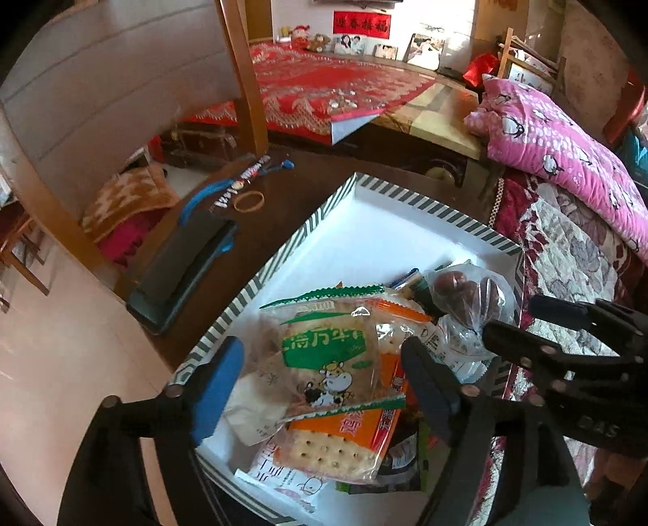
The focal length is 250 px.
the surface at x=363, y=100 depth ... 50.1 cm
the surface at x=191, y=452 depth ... 4.7 cm
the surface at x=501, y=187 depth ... 33.4 cm
